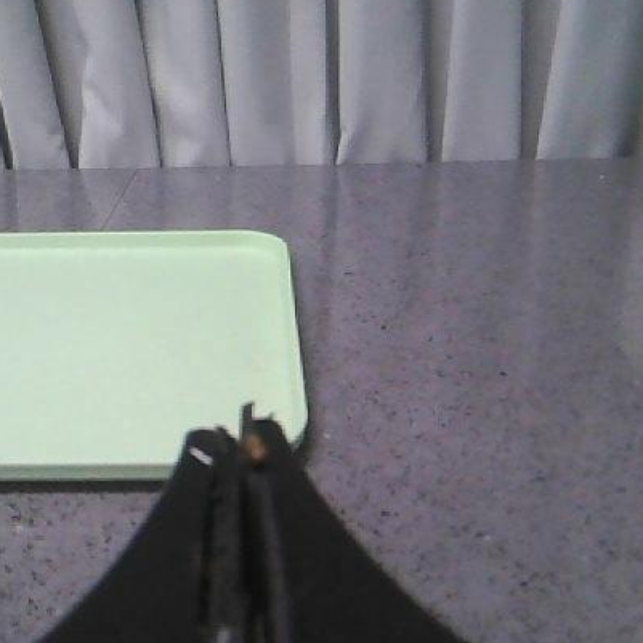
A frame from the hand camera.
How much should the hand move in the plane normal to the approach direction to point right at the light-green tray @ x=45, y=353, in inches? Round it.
Go 4 inches to the left and 4 inches down.
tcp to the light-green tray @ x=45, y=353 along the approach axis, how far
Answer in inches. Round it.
The light-green tray @ x=45, y=353 is 10 inches ahead.
